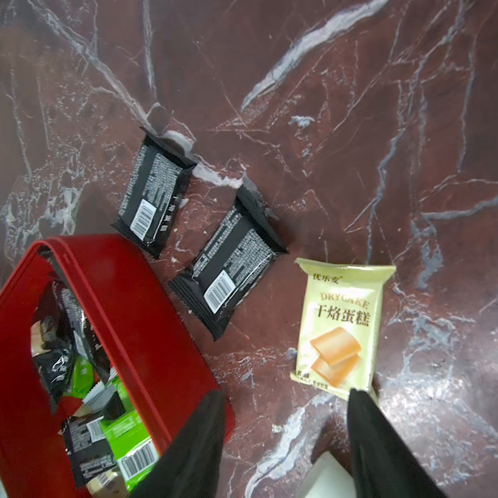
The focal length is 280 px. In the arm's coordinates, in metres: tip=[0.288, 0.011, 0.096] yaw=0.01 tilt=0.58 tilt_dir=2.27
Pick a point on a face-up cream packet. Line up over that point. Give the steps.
Face-up cream packet: at (342, 327)
Spot straight below the gripper: (333, 336)
Error right in the image: about 0.005 m
Error up in the image: about 0.005 m
Image right, in the arm's axes = (cos(yaw), sin(yaw)) = (cos(0.01), sin(0.01)) = (1.000, 0.010)
Image up, in the arm's axes = (-sin(yaw), cos(yaw)) = (-0.010, 1.000)
Move = error right * image right + error up * image up = 0.005 * (1.000, 0.010) + 0.005 * (-0.010, 1.000) = (0.005, 0.005) m
New position = tip + move = (0.288, 0.011) + (0.005, 0.005) = (0.293, 0.016) m
Distance to move = sqrt(0.005^2 + 0.005^2) = 0.007 m
Lined up already (within 0.02 m)? 0.007 < 0.02, so yes
